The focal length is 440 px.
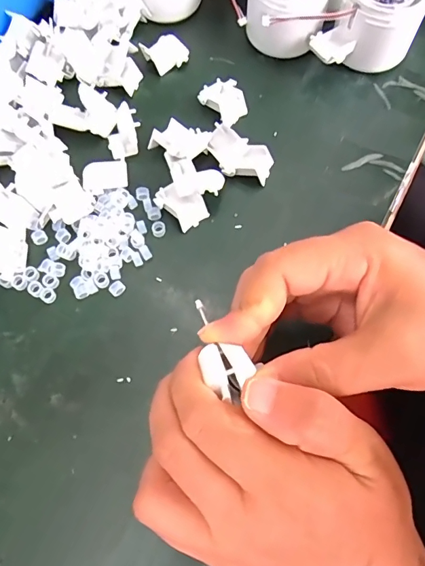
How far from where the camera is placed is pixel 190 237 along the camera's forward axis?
0.29m

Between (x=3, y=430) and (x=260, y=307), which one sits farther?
(x=3, y=430)

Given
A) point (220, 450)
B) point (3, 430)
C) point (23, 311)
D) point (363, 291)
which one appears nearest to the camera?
point (220, 450)

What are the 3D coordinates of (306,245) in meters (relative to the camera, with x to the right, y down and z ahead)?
(0.040, -0.016, 0.187)

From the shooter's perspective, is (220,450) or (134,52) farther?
(134,52)

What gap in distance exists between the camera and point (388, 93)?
0.33 m

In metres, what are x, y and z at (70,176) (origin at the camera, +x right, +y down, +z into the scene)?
(-0.096, -0.071, 0.294)

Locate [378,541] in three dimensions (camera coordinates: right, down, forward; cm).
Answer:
(6.5, 10.1, 17.2)

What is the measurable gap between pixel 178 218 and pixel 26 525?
194mm

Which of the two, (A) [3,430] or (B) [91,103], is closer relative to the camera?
(A) [3,430]

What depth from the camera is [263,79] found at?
334 millimetres

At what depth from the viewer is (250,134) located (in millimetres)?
321

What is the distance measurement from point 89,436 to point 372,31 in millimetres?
319

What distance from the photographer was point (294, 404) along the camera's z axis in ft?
0.54

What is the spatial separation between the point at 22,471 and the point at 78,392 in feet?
0.16

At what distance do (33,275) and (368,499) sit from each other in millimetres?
220

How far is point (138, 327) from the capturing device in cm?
26.5

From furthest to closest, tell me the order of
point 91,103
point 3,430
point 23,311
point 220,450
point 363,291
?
point 91,103 → point 23,311 → point 3,430 → point 363,291 → point 220,450

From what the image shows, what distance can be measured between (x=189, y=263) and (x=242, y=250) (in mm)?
35

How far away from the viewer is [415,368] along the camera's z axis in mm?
173

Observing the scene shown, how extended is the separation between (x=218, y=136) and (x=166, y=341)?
0.15 m

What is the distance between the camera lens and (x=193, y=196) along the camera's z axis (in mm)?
287

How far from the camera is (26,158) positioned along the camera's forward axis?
285 millimetres
